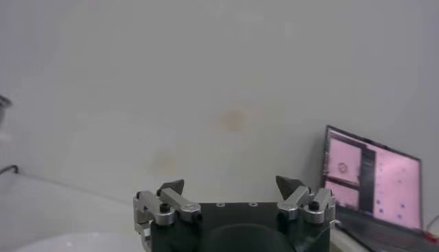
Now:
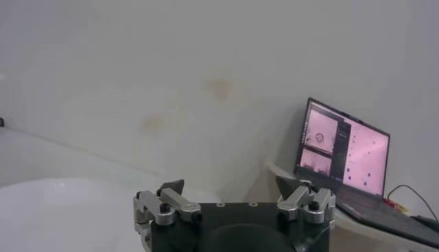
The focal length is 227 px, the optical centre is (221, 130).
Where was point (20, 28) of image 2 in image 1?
[37, 75]
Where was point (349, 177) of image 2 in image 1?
[380, 210]
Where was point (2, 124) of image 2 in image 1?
[16, 171]
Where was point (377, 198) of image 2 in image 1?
[416, 233]
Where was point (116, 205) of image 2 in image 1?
out of view
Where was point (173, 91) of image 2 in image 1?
[185, 127]
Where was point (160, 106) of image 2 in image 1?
[173, 143]
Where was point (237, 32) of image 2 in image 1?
[248, 64]
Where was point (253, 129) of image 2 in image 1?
[270, 161]
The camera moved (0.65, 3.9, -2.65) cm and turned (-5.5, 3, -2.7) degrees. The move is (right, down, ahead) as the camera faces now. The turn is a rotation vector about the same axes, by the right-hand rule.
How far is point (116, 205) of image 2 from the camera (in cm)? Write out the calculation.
In image 1: out of view, so can't triangulate
Depth ≈ 44.8 cm
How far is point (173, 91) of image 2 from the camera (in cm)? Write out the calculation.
In image 1: (185, 127)
Lens distortion: small
With the camera's turn undone = (185, 127) rotated by (5.5, -3, 2.7) degrees = (173, 103)
Shift in y = 103 - 91 = 12 px
Pixels from centre = 103 - 130 = -27 px
Depth = (focal length × move down - pixels from centre × move ahead) / shift = (227 × 3.9 - (-27) × (-2.65)) / 12 = (885.3 - 71.55) / 12 = 813.75 / 12 = 67.8 cm
